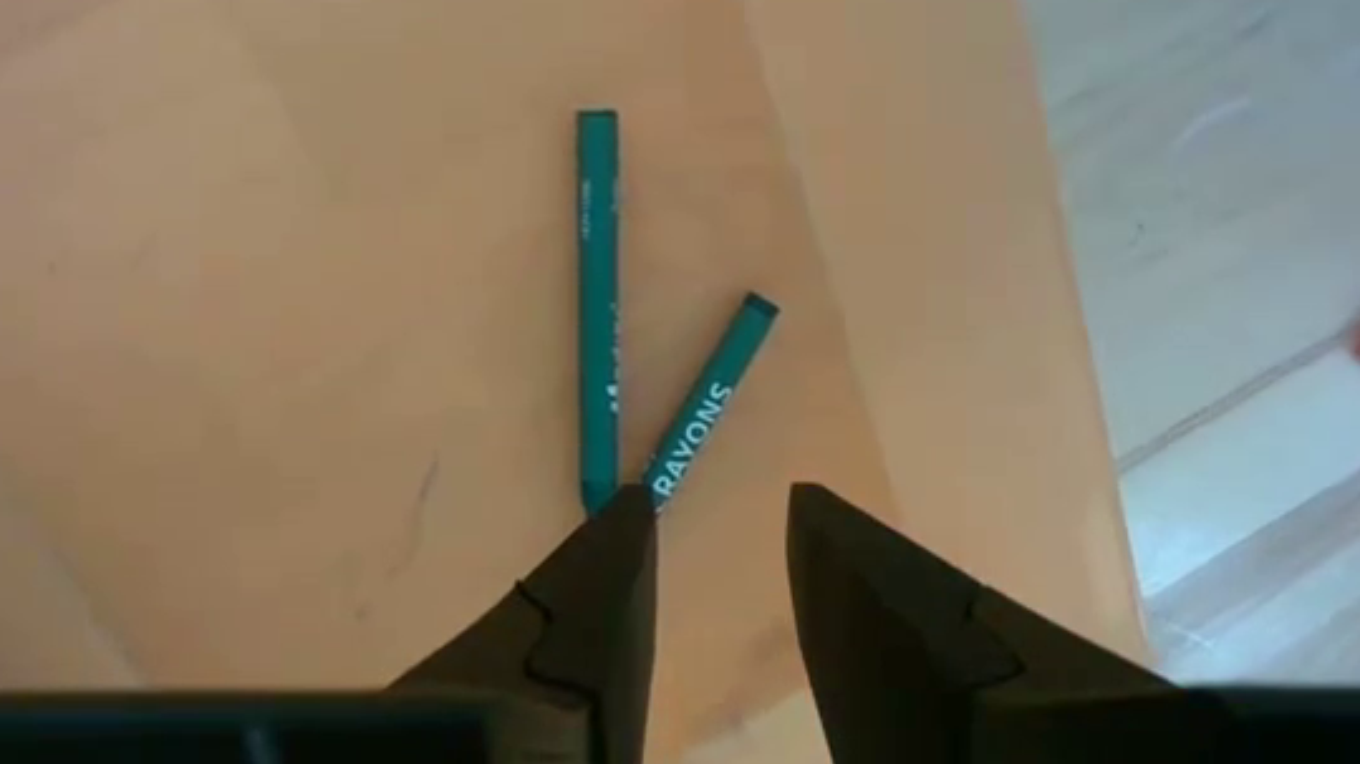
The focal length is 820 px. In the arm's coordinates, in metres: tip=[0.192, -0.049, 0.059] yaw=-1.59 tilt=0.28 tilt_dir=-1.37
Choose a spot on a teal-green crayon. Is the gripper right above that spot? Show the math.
Teal-green crayon: pixel (707, 399)
Spot straight below the gripper: (615, 391)
Error right in the picture ≈ 0.020 m
Error up in the picture ≈ -0.004 m
Picture right, in the arm's axes = (cos(yaw), sin(yaw)) = (cos(-1.59), sin(-1.59)) = (-0.019, -1.000)
Picture up, in the arm's axes = (-sin(yaw), cos(yaw)) = (1.000, -0.019)
Move = error right · picture right + error up · picture up = 0.020 · (-0.019, -1.000) + (-0.004) · (1.000, -0.019) = (-0.004, -0.020) m
Goal = tip + move = (0.192, -0.049) + (-0.004, -0.020) = (0.188, -0.069) m
Distance to move = √((-0.004)² + (-0.020)²) = 0.02040 m
Lined up (within 0.02 m)? 0.02040 ≥ 0.02, so no
